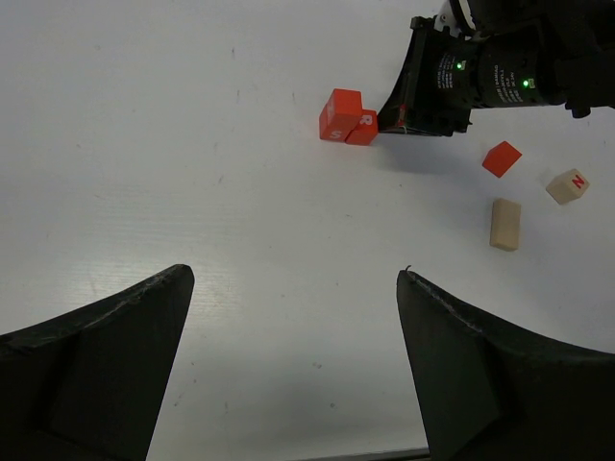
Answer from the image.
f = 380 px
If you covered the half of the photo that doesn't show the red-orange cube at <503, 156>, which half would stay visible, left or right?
Right.
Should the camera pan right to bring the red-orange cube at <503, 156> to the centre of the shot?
Yes.
